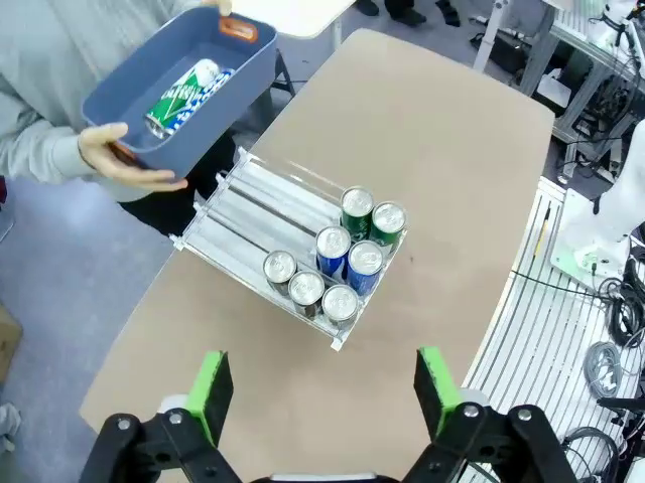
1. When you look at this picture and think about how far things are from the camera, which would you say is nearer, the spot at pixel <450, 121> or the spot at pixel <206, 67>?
the spot at pixel <206, 67>
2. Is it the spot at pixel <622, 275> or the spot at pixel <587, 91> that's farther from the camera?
the spot at pixel <587, 91>
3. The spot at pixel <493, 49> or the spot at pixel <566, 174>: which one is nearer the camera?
the spot at pixel <566, 174>
